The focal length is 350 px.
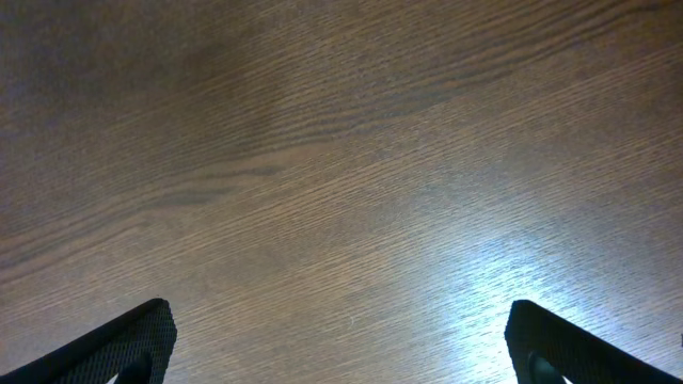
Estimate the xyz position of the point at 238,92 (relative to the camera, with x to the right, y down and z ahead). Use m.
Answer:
(-0.066, -0.065, 0.230)

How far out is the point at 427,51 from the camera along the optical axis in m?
0.226

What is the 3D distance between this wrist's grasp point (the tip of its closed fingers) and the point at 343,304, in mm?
157

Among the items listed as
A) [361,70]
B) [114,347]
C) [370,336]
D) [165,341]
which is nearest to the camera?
[114,347]

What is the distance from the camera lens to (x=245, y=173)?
0.236m

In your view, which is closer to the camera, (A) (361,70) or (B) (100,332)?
(B) (100,332)

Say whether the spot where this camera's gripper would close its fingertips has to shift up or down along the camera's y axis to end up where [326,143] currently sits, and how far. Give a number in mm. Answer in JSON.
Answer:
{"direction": "up", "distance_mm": 66}

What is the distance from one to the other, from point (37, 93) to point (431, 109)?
0.265 metres

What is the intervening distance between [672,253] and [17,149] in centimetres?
45.9

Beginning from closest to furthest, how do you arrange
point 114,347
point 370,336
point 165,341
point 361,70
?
point 114,347 < point 165,341 < point 361,70 < point 370,336

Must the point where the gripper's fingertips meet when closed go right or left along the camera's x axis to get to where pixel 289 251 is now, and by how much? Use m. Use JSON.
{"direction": "left", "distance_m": 0.034}

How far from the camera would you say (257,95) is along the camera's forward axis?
9.05 inches

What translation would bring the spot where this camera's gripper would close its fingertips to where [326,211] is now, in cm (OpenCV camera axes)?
(-0.8, -2.0, 14.3)

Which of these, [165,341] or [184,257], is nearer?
[165,341]

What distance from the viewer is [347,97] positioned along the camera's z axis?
0.752 feet

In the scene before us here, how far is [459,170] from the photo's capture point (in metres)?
0.234

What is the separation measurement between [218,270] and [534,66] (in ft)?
0.836

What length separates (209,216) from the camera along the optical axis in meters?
0.239

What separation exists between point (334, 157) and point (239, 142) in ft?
0.213

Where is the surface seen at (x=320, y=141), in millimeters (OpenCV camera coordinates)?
(-12, -33, 233)

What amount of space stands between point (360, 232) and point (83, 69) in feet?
0.707

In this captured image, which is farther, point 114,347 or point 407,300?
point 407,300

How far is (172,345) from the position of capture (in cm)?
9.5

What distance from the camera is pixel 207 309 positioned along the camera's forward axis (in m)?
0.247

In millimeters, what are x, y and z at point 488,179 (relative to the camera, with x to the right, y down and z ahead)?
(102, -7, 235)

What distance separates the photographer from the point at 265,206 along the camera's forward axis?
238mm

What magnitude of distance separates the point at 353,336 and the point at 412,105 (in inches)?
6.57
